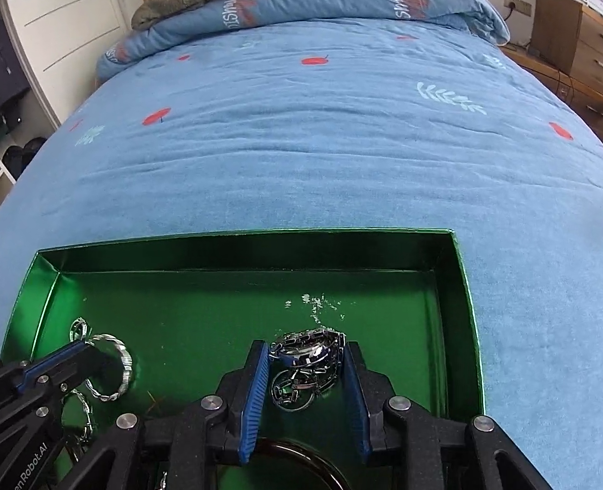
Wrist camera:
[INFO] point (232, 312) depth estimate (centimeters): 14.5
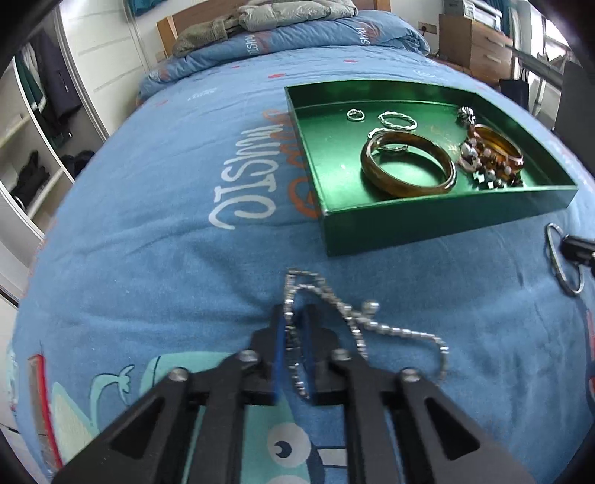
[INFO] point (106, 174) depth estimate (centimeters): 28.3
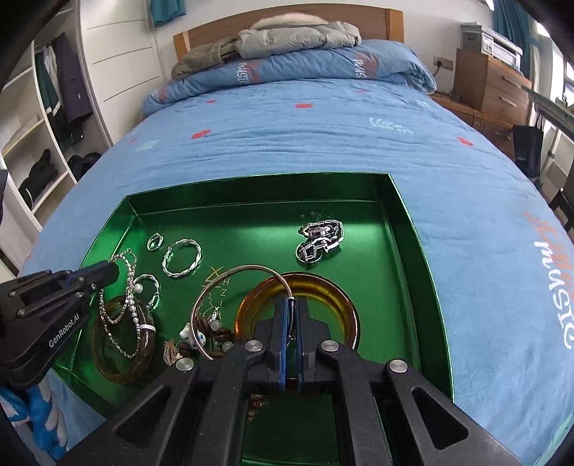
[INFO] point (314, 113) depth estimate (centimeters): 41.3
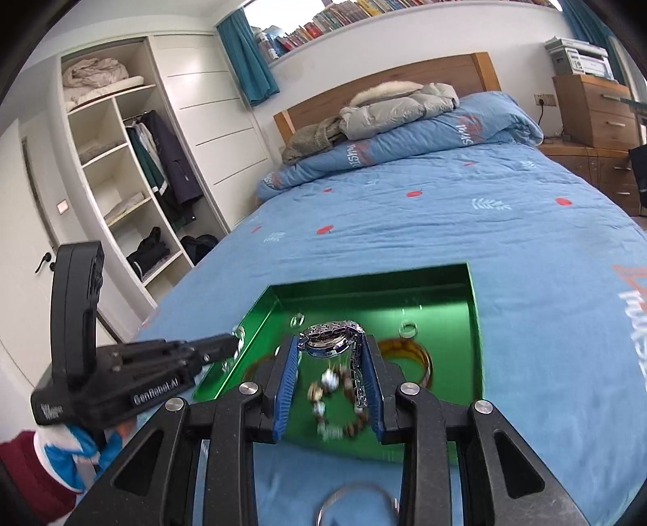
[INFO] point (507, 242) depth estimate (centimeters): 30.9
